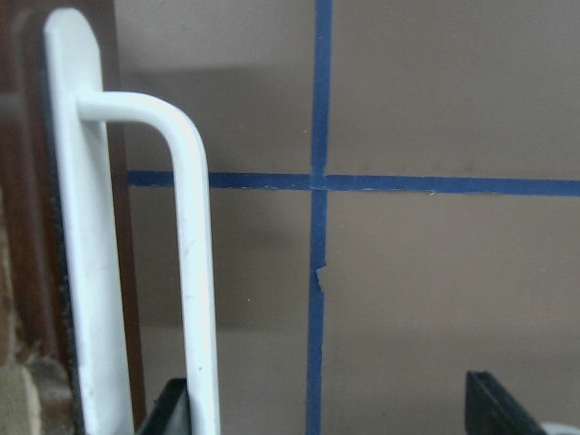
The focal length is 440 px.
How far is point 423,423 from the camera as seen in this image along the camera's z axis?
294 millimetres

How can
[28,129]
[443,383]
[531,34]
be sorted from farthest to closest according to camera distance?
[443,383] → [531,34] → [28,129]

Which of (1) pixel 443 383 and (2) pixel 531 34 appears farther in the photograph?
(1) pixel 443 383

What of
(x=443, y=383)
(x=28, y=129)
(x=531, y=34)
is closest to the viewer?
(x=28, y=129)

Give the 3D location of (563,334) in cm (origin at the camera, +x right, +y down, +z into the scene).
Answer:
(17.7, 7.6, 27.9)

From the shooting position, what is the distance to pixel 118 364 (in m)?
0.159

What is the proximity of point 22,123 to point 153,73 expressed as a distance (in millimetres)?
149

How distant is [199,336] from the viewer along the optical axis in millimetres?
149

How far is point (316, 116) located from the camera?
0.267 metres

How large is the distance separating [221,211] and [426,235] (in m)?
0.130

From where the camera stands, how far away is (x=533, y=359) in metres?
0.283

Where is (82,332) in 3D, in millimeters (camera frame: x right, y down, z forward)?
(-69, 38, 147)

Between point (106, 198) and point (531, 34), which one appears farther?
point (531, 34)

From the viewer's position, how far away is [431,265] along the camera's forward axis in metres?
0.277

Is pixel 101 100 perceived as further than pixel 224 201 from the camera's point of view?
No

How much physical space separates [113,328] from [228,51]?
0.583 ft

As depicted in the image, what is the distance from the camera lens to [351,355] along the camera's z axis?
11.40 inches

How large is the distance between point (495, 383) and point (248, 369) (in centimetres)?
19.2

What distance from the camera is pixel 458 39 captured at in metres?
0.256

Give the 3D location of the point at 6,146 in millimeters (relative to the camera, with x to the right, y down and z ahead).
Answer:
(-84, -21, 131)

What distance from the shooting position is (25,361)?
0.460ft

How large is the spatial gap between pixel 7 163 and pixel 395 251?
21.3cm

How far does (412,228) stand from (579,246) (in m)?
0.105
